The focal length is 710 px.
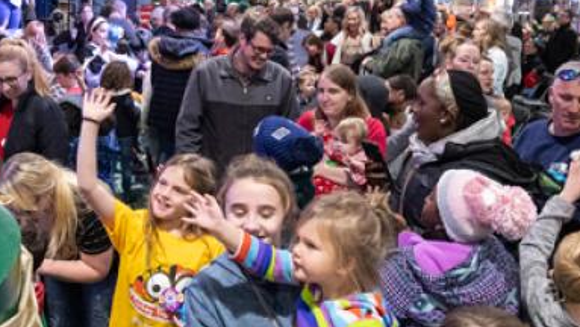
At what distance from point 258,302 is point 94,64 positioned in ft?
15.7

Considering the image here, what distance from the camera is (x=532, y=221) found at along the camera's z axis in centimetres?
241

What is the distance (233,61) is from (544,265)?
79.6 inches

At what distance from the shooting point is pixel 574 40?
928 cm

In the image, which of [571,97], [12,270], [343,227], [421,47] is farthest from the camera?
[421,47]

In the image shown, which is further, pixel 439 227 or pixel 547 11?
pixel 547 11

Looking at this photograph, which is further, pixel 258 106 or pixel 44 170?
pixel 258 106

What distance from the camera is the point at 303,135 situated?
322 cm

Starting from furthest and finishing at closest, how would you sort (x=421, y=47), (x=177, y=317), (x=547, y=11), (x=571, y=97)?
(x=547, y=11)
(x=421, y=47)
(x=571, y=97)
(x=177, y=317)

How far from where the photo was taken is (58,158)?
11.1 feet

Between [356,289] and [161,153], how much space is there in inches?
123

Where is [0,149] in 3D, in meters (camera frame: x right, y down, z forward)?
(-1.53, -0.07, 3.57)

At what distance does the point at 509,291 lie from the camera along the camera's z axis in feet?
7.75

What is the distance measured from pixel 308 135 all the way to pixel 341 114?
679 mm

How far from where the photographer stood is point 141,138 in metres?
5.23

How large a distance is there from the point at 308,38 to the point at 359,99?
4398mm

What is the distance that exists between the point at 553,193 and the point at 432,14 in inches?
150

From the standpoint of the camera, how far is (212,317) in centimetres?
186

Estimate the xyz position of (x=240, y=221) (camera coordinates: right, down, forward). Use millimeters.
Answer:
(-153, 169, 2112)

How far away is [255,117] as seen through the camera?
381cm

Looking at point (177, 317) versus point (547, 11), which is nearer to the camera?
point (177, 317)

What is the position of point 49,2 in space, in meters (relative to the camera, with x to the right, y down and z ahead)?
(-7.27, -4.87, 20.28)

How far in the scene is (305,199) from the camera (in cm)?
352
